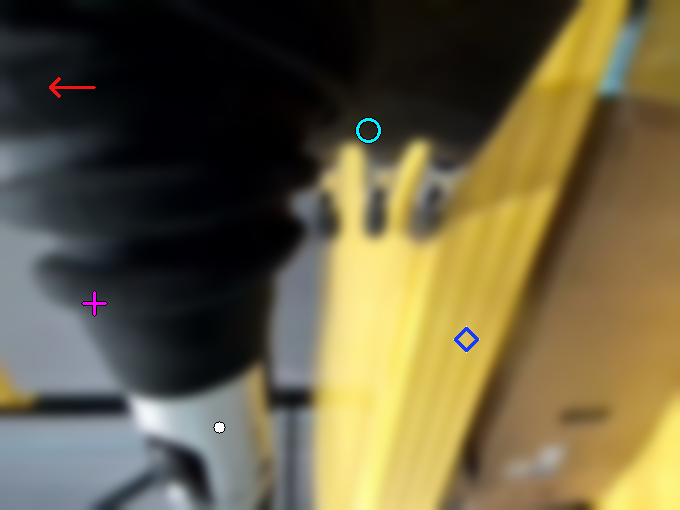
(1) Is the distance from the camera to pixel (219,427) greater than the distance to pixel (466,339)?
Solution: No.
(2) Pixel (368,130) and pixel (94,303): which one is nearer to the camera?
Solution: pixel (94,303)
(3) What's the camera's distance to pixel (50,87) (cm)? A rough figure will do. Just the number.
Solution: 4
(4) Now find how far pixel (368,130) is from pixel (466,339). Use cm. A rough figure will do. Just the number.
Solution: 13
